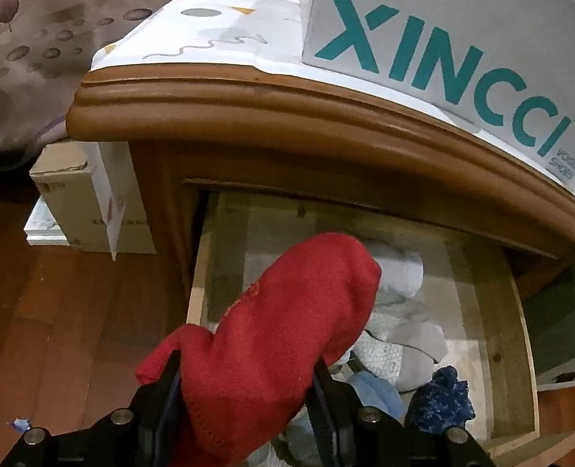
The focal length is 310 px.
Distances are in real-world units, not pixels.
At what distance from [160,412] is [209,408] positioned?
19mm

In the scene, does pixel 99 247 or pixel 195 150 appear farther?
pixel 99 247

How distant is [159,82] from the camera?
110mm

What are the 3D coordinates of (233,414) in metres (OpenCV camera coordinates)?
(-0.016, 0.056, 0.082)

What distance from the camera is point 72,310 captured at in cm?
47.0

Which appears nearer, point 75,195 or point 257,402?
point 257,402

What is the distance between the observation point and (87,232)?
50.2cm

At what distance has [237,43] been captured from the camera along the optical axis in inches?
5.44

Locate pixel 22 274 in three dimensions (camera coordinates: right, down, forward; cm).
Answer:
(-57.9, 6.7, 48.5)

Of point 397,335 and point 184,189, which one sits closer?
point 184,189

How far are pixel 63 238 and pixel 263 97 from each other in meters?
0.628

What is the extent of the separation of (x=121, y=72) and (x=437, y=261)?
0.392 m

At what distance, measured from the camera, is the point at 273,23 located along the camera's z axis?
0.610 ft

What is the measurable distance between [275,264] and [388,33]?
0.393 feet

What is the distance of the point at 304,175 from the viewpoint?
0.593ft

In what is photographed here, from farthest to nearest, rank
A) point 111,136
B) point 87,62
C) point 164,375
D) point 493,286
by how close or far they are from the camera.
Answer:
point 87,62 > point 493,286 > point 111,136 > point 164,375

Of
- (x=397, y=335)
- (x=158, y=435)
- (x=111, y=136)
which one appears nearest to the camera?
(x=158, y=435)

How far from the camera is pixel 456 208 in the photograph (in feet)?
0.645

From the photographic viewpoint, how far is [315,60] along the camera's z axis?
0.433 ft

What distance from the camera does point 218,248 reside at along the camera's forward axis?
1.030 ft

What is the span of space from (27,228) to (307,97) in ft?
2.330

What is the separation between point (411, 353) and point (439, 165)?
0.621ft

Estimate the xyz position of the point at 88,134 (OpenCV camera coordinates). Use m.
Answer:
(-0.086, -0.048, 0.111)
